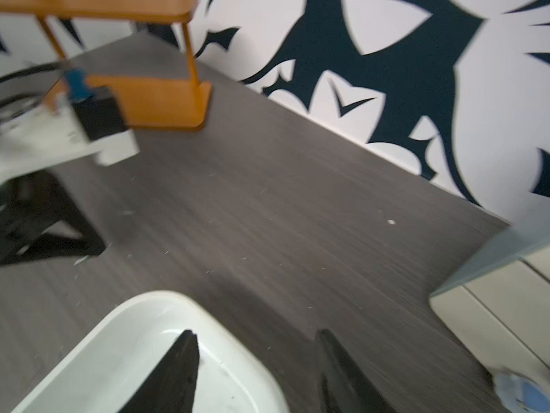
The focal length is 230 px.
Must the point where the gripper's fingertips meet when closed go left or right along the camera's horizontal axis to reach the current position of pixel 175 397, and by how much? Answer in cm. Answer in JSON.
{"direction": "left", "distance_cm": 2.5}

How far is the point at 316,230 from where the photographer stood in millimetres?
309

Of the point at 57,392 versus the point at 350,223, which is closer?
the point at 57,392

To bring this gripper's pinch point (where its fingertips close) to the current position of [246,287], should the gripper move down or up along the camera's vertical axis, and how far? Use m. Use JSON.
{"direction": "down", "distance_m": 0.034}

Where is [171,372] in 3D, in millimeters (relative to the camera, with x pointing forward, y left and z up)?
(68, 32, -47)

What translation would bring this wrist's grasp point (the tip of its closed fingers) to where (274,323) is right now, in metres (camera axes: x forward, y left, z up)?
(0.145, -0.004, -0.062)

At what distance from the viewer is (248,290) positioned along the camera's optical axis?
0.840ft

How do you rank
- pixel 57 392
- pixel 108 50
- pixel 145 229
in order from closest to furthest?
pixel 57 392, pixel 145 229, pixel 108 50

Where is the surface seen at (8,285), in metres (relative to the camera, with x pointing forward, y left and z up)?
(0.231, 0.288, -0.080)

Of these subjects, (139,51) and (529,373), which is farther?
(139,51)

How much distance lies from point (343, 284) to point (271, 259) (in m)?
0.087

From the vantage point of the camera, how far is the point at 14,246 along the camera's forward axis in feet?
0.472

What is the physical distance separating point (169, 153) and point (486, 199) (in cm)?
49.0

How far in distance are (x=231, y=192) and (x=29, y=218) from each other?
0.211 m

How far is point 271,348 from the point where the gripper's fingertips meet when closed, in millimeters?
155

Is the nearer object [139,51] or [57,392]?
[57,392]

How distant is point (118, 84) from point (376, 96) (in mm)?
474

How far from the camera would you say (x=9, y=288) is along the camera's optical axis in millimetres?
229

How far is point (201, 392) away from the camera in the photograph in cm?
19.9

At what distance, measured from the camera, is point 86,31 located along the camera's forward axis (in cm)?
51.4

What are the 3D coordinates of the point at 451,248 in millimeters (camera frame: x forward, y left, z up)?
(316, -230, -51)

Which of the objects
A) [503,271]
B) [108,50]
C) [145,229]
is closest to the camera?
[503,271]

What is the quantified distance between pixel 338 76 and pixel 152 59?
0.427m

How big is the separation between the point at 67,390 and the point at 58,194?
0.141 m

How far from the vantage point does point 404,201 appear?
35.3 cm

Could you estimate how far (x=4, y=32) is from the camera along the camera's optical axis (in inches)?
16.84

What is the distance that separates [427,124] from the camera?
14.02 inches
